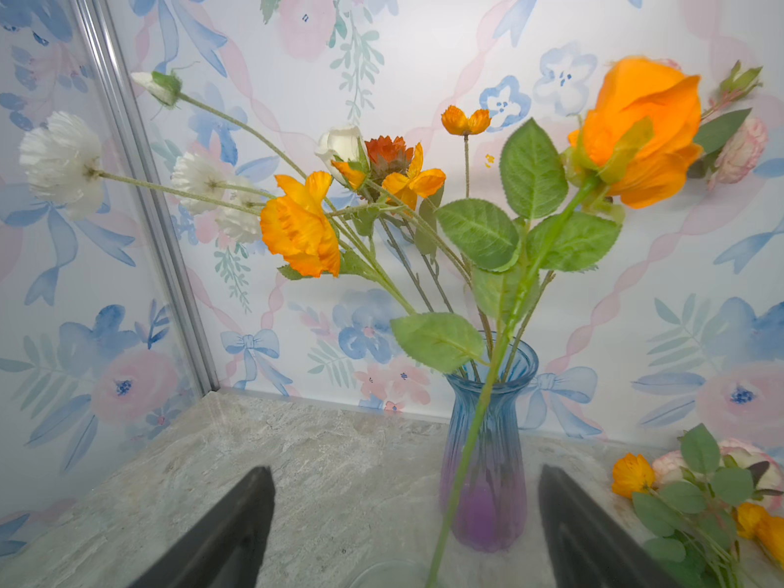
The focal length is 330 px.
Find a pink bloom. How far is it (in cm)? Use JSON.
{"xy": [136, 385], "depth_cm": 61.1}
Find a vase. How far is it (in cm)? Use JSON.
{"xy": [492, 506], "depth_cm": 37.3}
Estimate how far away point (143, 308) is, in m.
0.62
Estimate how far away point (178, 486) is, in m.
0.49
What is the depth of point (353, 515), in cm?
43.5
